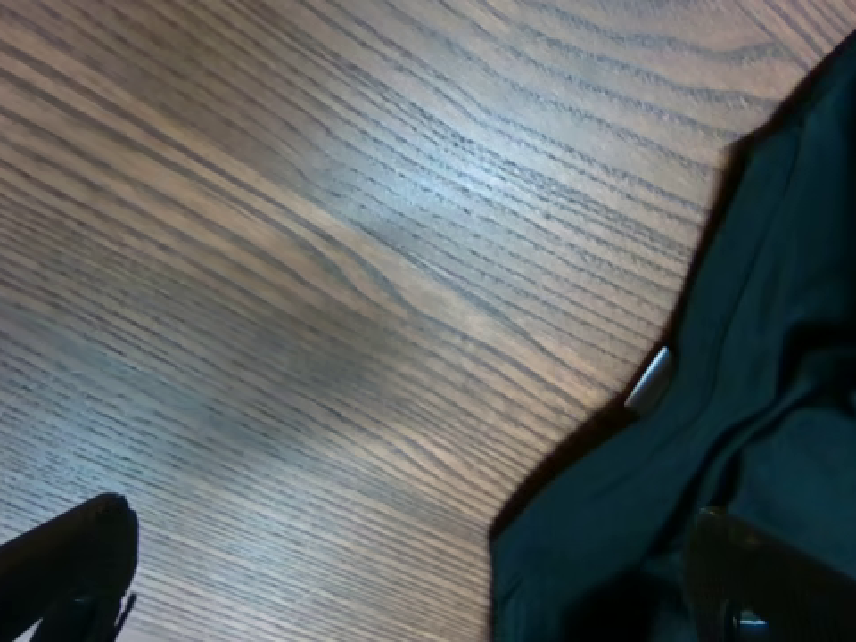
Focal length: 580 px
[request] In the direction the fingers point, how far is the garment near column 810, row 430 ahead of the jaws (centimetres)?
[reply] 11.7 centimetres
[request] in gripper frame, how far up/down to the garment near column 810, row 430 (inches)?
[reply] 2.7 inches down
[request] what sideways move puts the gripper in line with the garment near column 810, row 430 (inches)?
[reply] 6.3 inches to the right
